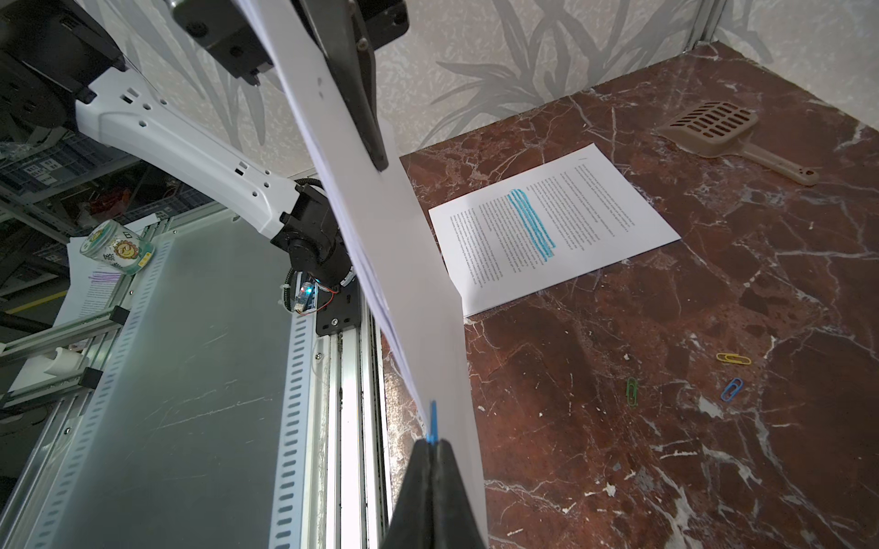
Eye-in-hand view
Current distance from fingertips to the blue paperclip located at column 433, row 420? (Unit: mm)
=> approximately 9 mm
